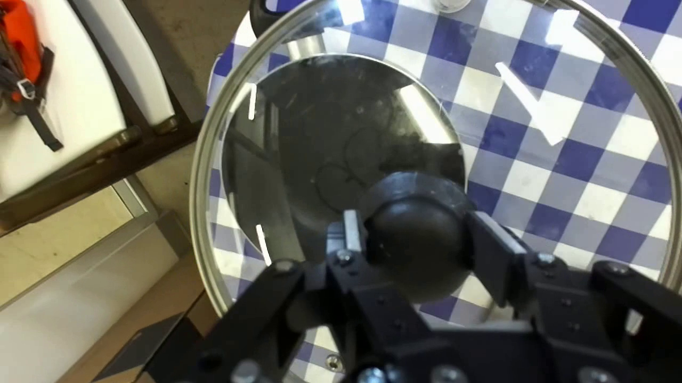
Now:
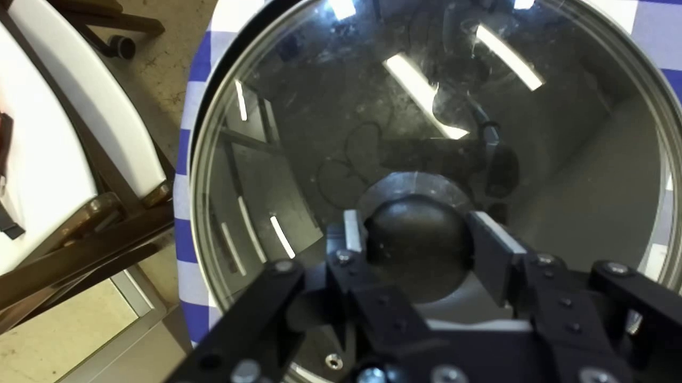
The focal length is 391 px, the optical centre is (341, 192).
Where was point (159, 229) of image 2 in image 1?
[163, 154]
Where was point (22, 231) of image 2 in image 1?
[61, 145]
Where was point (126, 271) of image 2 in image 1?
[125, 180]
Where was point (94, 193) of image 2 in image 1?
[123, 126]
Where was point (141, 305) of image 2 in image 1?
[137, 208]
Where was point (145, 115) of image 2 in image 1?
[147, 38]
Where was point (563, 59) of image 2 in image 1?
hidden
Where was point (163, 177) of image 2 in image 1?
[172, 113]
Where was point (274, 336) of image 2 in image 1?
on the gripper
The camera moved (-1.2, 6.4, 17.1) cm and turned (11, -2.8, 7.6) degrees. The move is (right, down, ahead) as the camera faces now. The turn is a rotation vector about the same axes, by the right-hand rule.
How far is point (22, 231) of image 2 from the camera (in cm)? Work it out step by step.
Same point in image 1: (61, 145)
Lens distortion: small
Without the rotation = (61, 145) rotated by (-11, 2.8, -7.6) degrees = (89, 256)
Disparity in x = 89 - 22 = 67 px
Pixels from centre = 89 - 341 = -252 px
Depth = (focal length × move right - pixels from centre × move ahead) / disparity = (391 × (-1.2) - (-252) × 17.1) / 67 = (-469.2 - (-4309.2)) / 67 = 3840 / 67 = 57.3 cm
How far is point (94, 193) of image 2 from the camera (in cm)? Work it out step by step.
Same point in image 1: (123, 126)
Lens distortion: small
Without the rotation = (123, 126) rotated by (-11, 2.8, -7.6) degrees = (147, 229)
Disparity in x = 147 - 94 = 53 px
Pixels from centre = 147 - 341 = -194 px
Depth = (focal length × move right - pixels from centre × move ahead) / disparity = (391 × (-1.2) - (-194) × 17.1) / 53 = (-469.2 - (-3317.4)) / 53 = 2848.2 / 53 = 53.7 cm
